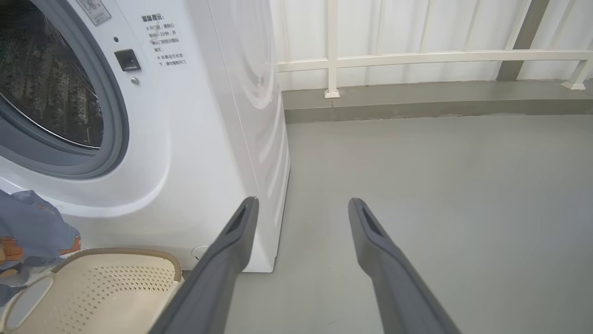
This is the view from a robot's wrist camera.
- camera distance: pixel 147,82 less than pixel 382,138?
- yes
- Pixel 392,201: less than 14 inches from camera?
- no
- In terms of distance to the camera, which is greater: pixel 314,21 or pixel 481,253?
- pixel 314,21
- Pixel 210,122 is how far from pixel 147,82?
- ~3.3 inches
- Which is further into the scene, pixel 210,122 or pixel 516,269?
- pixel 516,269
